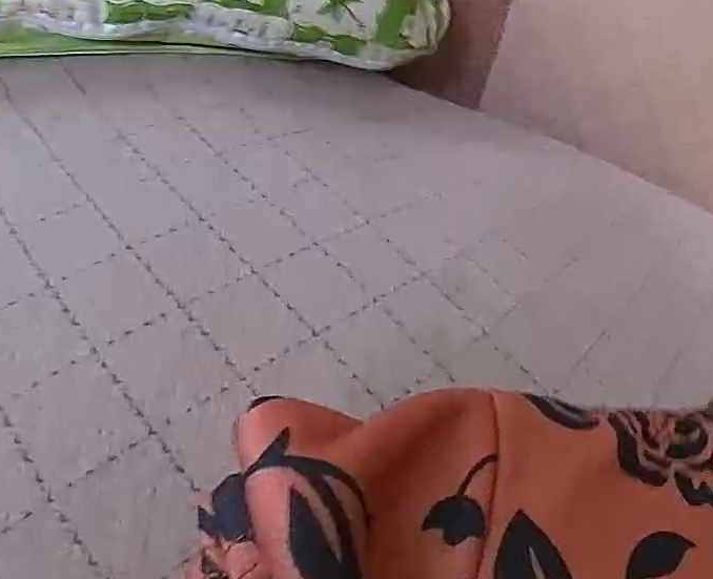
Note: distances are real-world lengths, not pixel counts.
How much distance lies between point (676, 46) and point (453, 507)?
50.1cm

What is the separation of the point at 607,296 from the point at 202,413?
0.22 meters

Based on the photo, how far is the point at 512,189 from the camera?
0.37 m

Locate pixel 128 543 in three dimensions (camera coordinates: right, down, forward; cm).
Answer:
(-5.7, 6.1, 14.4)

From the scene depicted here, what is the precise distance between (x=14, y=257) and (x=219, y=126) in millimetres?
137

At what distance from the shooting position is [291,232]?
26.4 centimetres

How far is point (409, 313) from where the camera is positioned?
0.814ft

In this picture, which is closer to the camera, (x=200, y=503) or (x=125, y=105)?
(x=200, y=503)

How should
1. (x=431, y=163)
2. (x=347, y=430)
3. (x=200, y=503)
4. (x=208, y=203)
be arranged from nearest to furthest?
(x=347, y=430)
(x=200, y=503)
(x=208, y=203)
(x=431, y=163)

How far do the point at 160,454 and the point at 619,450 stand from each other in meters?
0.12

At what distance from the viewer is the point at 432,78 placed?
0.49 m

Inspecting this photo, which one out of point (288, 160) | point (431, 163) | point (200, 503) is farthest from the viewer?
point (431, 163)

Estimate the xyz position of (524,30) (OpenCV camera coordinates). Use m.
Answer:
(0.129, -0.208, 0.466)

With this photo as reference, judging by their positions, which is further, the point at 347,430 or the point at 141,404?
the point at 141,404

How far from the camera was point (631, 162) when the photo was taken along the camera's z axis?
51.3 centimetres

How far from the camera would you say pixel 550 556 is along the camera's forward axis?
0.13m

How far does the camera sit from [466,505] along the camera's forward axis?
0.13 m

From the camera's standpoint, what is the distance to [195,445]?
0.566 feet

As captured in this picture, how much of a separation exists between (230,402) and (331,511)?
3.28 inches

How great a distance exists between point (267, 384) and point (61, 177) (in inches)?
5.35

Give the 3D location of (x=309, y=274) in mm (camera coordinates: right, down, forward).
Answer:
(-18, -6, 246)

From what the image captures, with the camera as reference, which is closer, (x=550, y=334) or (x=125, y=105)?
(x=550, y=334)

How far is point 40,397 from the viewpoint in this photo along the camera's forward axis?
169 millimetres
